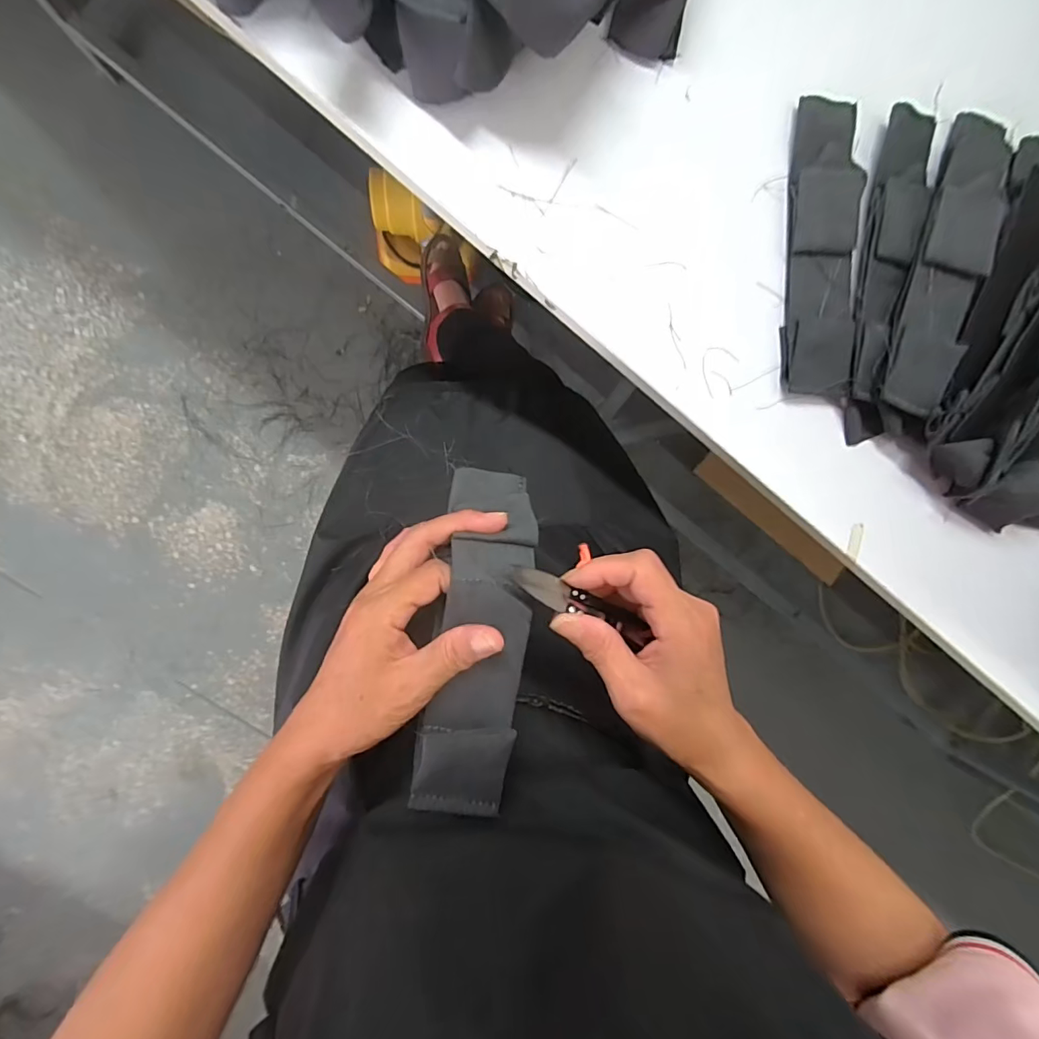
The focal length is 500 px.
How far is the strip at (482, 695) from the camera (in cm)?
26.1
